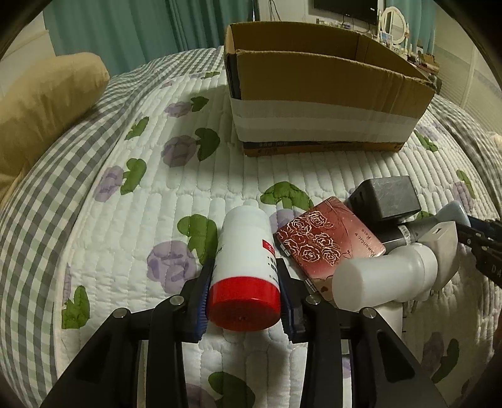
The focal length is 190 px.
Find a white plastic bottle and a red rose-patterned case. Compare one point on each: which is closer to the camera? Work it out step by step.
White plastic bottle: at (244, 295), depth ~ 7.3 cm
Red rose-patterned case: at (326, 234), depth ~ 14.0 cm
Comparison: 7.3 < 14.0
Closer to the camera: white plastic bottle
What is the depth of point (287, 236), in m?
0.147
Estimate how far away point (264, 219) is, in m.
0.130
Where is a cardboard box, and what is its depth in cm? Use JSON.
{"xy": [302, 81], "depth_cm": 11.0}
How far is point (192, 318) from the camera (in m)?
0.067
